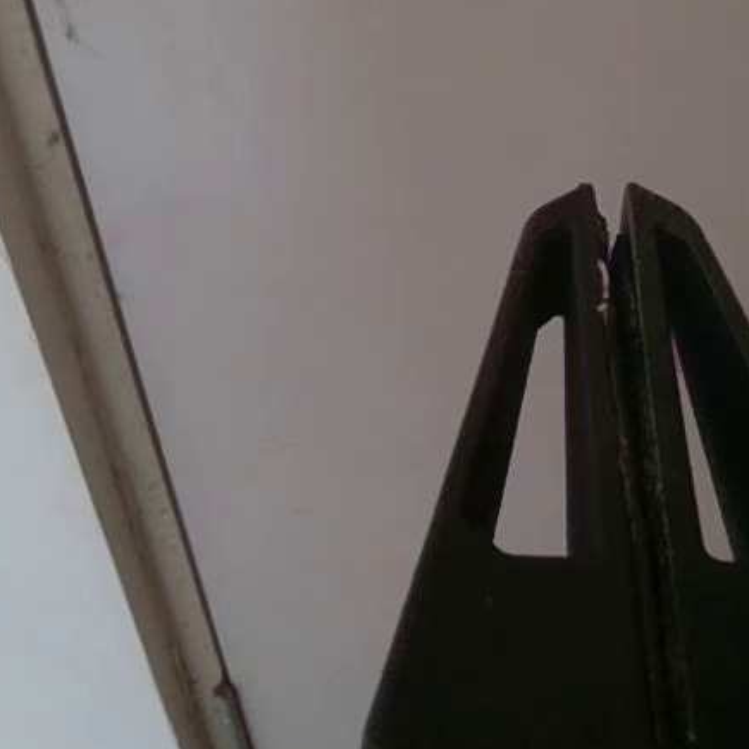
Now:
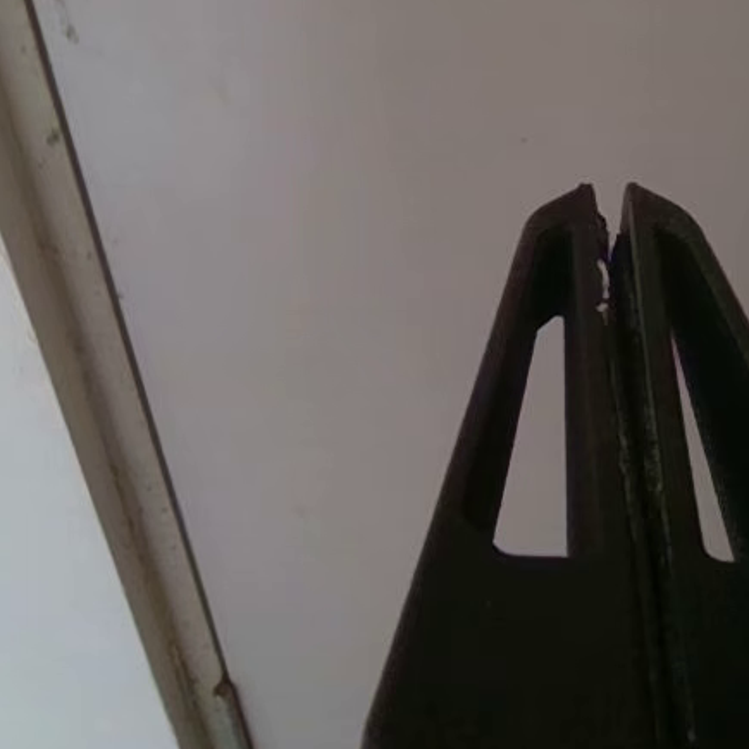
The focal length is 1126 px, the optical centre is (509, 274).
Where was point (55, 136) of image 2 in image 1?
[56, 137]
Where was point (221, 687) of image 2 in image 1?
[221, 688]
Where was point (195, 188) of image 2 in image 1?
[195, 189]
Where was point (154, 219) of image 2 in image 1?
[153, 220]
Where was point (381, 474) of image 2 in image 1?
[380, 475]
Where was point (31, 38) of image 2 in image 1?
[31, 40]
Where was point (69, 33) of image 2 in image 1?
[69, 35]
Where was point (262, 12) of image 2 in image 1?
[261, 14]
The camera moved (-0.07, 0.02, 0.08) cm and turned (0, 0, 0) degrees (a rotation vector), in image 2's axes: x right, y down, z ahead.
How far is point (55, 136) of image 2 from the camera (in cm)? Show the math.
In image 1: (56, 137)
Lens distortion: small
With the camera's turn undone = (56, 137) rotated by (0, 0, 0) degrees = (56, 137)
Disparity in x = 56 - 55 = 1 px, too small to triangulate
Depth ≈ 56.6 cm
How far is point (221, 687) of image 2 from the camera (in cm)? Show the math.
In image 1: (221, 688)
Lens distortion: small
With the camera's turn undone = (221, 688) rotated by (0, 0, 0) degrees = (221, 688)
Disparity in y = 688 - 687 = 1 px, too small to triangulate
Depth ≈ 81.8 cm
